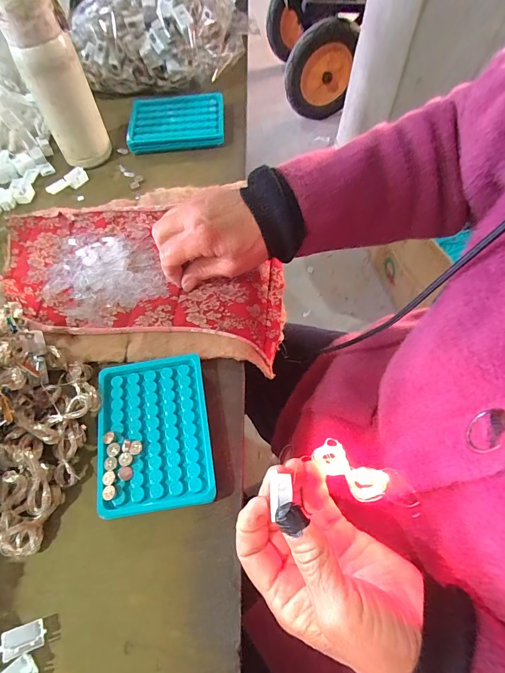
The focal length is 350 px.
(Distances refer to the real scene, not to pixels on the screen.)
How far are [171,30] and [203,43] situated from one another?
0.150 ft

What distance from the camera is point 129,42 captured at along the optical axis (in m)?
0.524

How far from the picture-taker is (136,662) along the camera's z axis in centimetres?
21.4

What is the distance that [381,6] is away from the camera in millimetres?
1062

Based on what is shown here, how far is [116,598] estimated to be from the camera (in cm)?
23.3

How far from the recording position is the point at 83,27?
55.1cm

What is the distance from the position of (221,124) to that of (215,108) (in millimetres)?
34

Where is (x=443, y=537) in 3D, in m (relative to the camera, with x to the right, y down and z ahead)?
(0.132, 0.142, 0.238)

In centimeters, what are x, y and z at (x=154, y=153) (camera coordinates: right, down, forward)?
(-13.8, -24.7, 49.9)

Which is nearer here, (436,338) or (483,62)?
(436,338)

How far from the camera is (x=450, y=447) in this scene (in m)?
0.232

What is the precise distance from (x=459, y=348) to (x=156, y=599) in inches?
11.05

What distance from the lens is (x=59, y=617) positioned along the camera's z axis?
0.227 m

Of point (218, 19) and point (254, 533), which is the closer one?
point (254, 533)

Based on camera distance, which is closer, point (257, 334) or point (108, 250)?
point (257, 334)

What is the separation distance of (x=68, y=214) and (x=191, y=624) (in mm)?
447

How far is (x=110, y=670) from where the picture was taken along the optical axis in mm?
211

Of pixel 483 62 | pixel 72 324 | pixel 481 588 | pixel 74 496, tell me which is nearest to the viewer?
pixel 481 588

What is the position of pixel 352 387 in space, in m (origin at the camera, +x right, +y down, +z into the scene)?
(0.112, 0.061, 0.399)

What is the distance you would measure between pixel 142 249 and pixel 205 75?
33.0 centimetres

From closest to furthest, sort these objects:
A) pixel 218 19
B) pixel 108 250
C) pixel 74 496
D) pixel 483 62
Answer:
pixel 74 496 < pixel 108 250 < pixel 218 19 < pixel 483 62

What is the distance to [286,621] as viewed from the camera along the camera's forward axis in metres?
0.196

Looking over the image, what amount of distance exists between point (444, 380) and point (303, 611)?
17.9cm
